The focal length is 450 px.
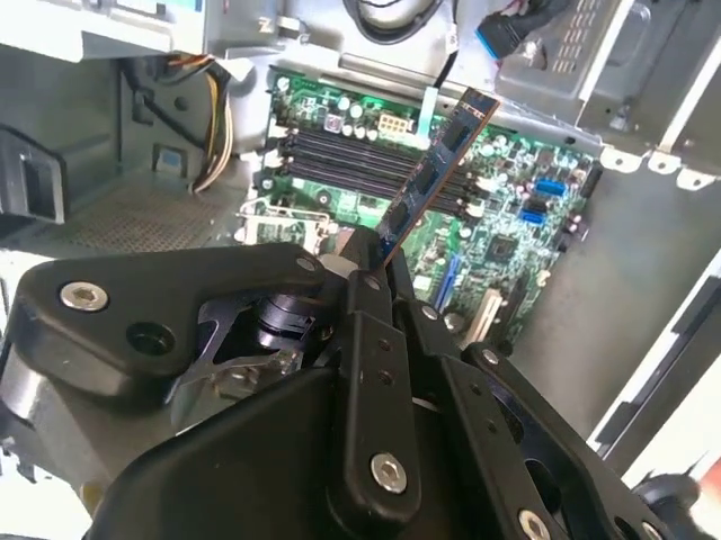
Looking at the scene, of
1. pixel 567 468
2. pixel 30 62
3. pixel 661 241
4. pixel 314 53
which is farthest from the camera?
pixel 314 53

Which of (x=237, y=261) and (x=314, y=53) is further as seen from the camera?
(x=314, y=53)

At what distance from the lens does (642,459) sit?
0.793 feet

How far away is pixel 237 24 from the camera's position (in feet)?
0.645

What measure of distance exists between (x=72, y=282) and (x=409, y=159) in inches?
10.76

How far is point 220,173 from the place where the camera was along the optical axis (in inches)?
13.46

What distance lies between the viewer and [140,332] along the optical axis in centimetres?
7.0

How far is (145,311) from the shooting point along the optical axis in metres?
0.073

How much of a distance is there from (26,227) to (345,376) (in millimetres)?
227

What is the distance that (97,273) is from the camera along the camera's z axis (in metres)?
0.074

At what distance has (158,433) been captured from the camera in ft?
0.217

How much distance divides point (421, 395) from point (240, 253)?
0.168ft

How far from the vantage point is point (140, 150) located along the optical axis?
33.4cm

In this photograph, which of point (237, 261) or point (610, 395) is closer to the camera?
point (237, 261)

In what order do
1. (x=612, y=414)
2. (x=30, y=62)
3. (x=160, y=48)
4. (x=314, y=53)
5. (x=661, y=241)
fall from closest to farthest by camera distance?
(x=160, y=48)
(x=30, y=62)
(x=612, y=414)
(x=661, y=241)
(x=314, y=53)

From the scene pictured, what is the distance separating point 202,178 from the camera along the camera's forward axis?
32.0 cm

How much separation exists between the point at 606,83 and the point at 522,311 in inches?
7.29

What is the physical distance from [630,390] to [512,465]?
19.3 cm

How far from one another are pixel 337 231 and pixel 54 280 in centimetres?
28.4

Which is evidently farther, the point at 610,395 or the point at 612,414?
the point at 610,395

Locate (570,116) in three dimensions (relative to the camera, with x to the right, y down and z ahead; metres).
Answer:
(0.092, -0.067, 0.194)

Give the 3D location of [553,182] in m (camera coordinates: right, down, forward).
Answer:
(0.142, -0.064, 0.325)

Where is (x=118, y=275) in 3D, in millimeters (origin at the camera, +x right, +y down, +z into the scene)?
(-42, 1, 77)
